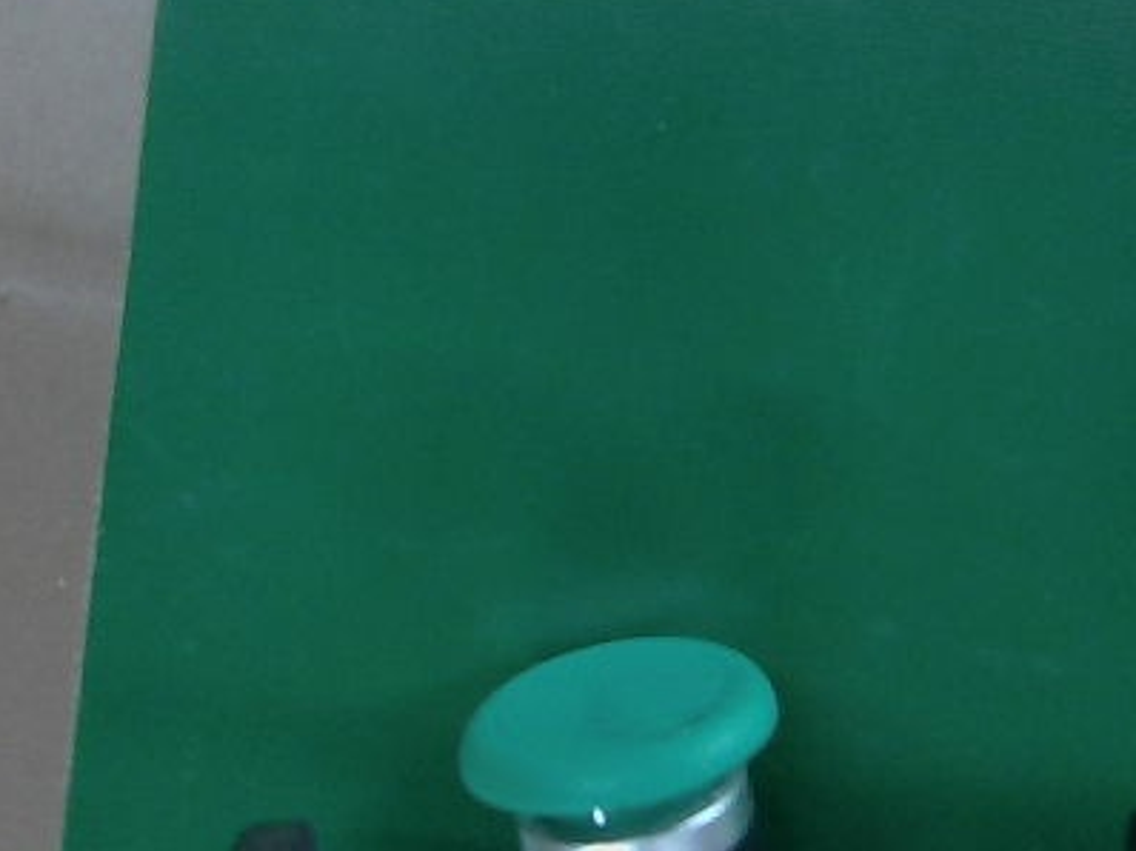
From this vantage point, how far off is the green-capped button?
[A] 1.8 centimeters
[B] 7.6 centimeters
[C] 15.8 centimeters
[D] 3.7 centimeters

C

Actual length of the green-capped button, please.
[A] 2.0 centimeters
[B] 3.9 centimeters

B

